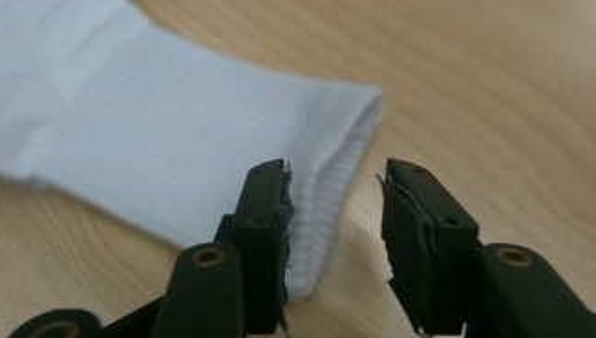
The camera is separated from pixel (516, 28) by 16.5 centimeters.
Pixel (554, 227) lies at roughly 13.4 centimeters from the camera.
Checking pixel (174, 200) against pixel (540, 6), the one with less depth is pixel (174, 200).
